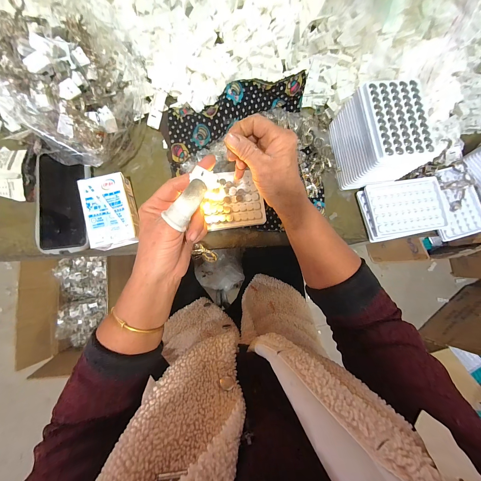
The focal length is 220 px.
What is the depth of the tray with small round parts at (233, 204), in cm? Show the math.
Edge pixels: (201, 205), (264, 205)
True span ≈ 10.8 cm
Span in the image = 264 - 201 = 63 px
Depth = focal length * true span / span in the image = 220 * 10.8 / 63 = 37.7 cm
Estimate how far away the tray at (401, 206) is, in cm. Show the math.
Edge pixels: (361, 213), (444, 198)
True span ≈ 14.9 cm
Span in the image = sqrt((444 - 361)^2 + (213 - 198)^2) = 84 px
Depth = focal length * true span / span in the image = 220 * 14.9 / 84 = 39.0 cm
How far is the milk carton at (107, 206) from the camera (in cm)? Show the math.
Edge pixels: (101, 175), (117, 247)
True span ≈ 11.6 cm
Span in the image = sqrt((117 - 101)^2 + (247 - 175)^2) = 74 px
Depth = focal length * true span / span in the image = 220 * 11.6 / 74 = 34.5 cm
